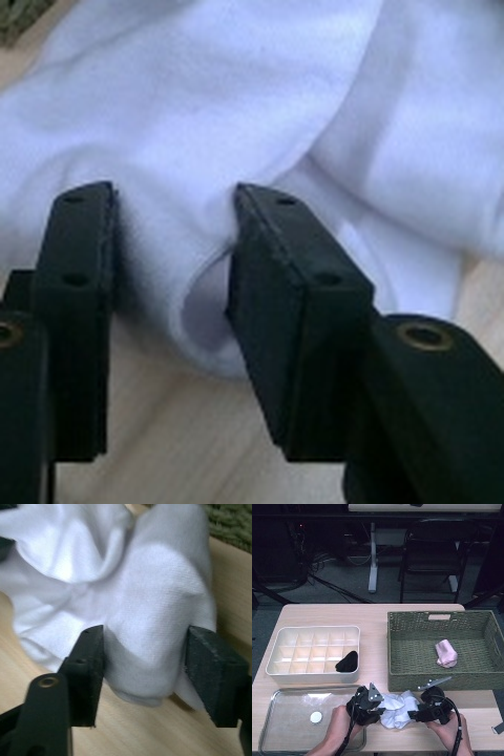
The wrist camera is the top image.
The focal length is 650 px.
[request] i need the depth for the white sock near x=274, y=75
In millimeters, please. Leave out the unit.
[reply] 108
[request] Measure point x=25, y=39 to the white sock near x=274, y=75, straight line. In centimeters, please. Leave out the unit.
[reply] 7.7
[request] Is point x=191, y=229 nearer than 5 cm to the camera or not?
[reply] No
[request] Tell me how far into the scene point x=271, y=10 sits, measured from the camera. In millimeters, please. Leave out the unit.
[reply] 107
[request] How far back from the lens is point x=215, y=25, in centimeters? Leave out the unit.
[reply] 10.6
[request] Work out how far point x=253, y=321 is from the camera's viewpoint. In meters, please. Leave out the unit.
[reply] 0.095
